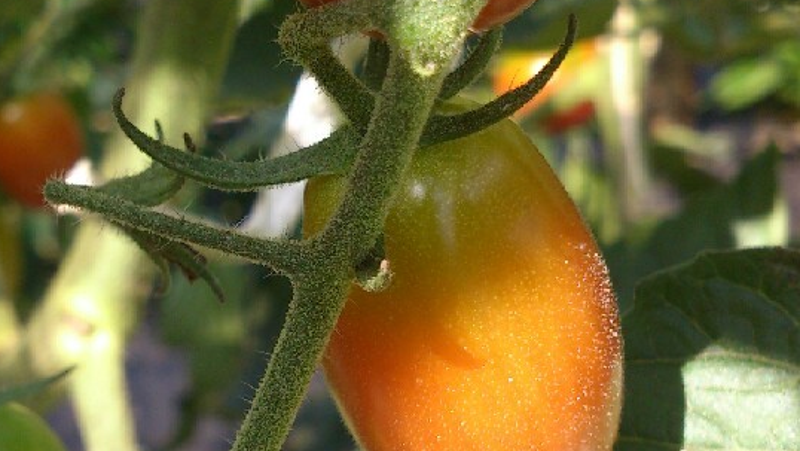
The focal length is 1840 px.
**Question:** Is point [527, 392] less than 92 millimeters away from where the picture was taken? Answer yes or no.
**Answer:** no

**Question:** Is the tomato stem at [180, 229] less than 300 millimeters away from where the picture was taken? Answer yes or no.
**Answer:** yes

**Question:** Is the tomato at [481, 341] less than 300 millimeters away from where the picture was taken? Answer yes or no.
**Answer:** yes

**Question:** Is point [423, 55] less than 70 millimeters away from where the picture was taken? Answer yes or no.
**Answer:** no

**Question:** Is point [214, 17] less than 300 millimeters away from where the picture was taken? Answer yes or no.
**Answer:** yes

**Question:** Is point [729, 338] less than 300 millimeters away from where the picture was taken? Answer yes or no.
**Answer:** yes

